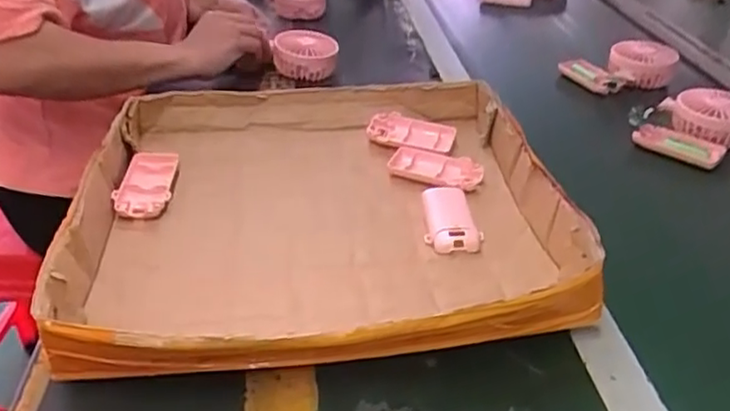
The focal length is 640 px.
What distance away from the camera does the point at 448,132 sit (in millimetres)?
697

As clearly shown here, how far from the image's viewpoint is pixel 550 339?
1.566ft

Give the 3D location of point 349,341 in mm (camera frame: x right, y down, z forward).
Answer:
(-10, 89, 422)

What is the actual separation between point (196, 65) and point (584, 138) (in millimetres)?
487

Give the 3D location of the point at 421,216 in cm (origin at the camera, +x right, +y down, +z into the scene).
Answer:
(5.1, 1.0, 58.8)

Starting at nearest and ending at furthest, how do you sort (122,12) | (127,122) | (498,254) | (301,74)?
(498,254) → (127,122) → (122,12) → (301,74)

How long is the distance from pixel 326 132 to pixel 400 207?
157mm

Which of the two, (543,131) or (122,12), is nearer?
(122,12)

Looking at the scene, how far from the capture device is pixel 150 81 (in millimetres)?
729

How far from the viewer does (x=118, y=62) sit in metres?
0.69

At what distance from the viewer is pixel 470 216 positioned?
59.2cm

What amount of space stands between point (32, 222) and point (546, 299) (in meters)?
0.81

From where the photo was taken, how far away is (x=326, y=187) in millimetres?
644

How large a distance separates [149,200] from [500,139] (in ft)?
1.15

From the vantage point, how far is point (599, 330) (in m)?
0.48

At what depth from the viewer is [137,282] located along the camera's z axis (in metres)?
0.56

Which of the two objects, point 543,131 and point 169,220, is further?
point 543,131

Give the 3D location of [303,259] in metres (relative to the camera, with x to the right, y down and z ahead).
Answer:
(-0.055, 0.049, 0.575)

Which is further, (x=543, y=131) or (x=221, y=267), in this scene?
(x=543, y=131)

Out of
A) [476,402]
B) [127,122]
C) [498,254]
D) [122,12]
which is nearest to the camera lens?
[476,402]

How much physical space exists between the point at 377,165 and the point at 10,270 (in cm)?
58.1

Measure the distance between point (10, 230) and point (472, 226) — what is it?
72.3 centimetres

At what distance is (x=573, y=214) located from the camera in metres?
0.51
